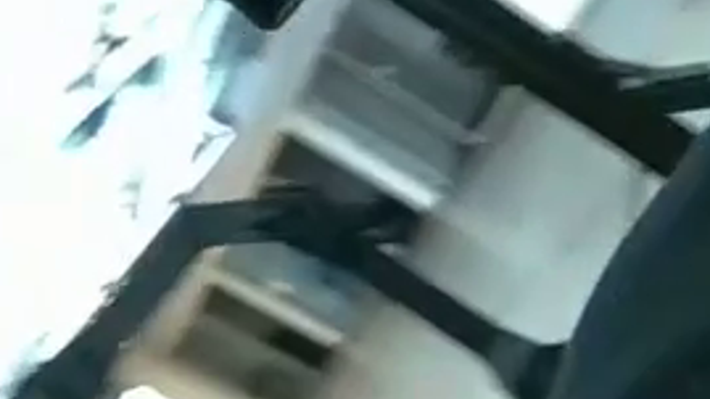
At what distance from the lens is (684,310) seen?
0.09 meters

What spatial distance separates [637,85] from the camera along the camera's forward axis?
0.59m

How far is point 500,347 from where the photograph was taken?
29.46 inches

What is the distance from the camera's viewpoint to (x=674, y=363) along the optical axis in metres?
0.09
